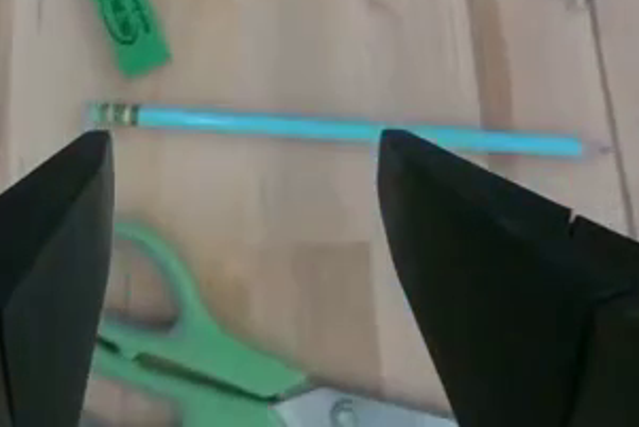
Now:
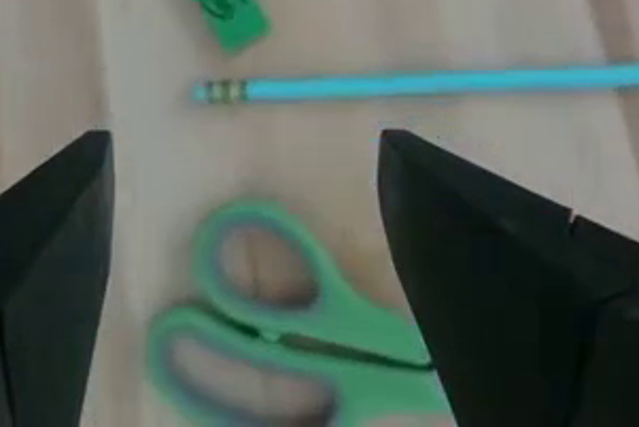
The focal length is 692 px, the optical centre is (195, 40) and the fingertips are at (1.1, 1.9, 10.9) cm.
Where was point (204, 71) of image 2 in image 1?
[102, 93]
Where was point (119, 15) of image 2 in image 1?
[30, 30]
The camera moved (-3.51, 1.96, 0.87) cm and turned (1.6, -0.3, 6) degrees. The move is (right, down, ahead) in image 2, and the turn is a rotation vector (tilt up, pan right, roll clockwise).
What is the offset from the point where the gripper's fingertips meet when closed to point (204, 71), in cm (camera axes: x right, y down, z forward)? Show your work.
Same point in image 1: (102, 93)
Lens distortion: small
Without the rotation = (102, 93) rotated by (-1.6, 0.3, -6) degrees = (113, 122)
Parallax in x = 113 - 204 = -91 px
Pixels from centre = 113 - 195 = -82 px
Depth = (focal length * move right - pixels from centre * move ahead) / parallax = (692 * (-3.51) - (-82) * 0.87) / (-91) = (-2428.92 - (-71.34)) / (-91) = -2357.58 / (-91) = 25.9 cm
Right of the camera = (x - centre x) * depth / focal length = (204 - 195) * 25.9 / 692 = 0.3 cm
Down from the camera = (y - centre y) * depth / focal length = (71 - 40) * 25.9 / 692 = 1.2 cm
From the fingertips = (right, down, depth) - fingertips = (0.3, 1.2, 25.9) - (1.1, 1.9, 10.9) = (-0.8, -0.7, 15.0) cm
If I closed now, would that point be between the fingertips? no
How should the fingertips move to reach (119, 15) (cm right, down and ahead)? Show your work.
Same point in image 1: (30, 30)
Lens distortion: small
Without the rotation = (30, 30) rotated by (-1.6, 0.3, -6) degrees = (35, 66)
Parallax in x = 35 - 119 = -84 px
Pixels from centre = 35 - 195 = -160 px
Depth = (focal length * move right - pixels from centre * move ahead) / parallax = (692 * (-3.51) - (-160) * 0.87) / (-84) = (-2428.92 - (-139.2)) / (-84) = -2289.72 / (-84) = 27.3 cm
Right of the camera = (x - centre x) * depth / focal length = (119 - 195) * 27.3 / 692 = -3.0 cm
Down from the camera = (y - centre y) * depth / focal length = (15 - 40) * 27.3 / 692 = -1.0 cm
From the fingertips = (right, down, depth) - fingertips = (-3.0, -1.0, 27.3) - (1.1, 1.9, 10.9) = (-4.1, -2.9, 16.4) cm
If I closed now, would that point be between the fingertips? no
